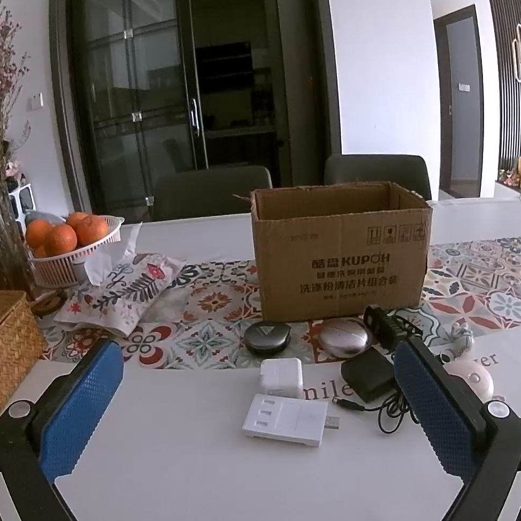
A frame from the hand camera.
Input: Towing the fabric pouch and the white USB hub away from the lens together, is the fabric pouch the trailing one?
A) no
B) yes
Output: A)
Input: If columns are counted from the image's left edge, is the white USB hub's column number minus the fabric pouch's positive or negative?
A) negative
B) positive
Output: B)
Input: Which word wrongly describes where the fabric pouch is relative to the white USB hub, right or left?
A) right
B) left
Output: A)
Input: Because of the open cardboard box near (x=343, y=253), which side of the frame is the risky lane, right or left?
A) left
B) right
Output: B)
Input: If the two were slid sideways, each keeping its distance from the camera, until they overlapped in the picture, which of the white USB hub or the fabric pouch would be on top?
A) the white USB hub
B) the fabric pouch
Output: A)
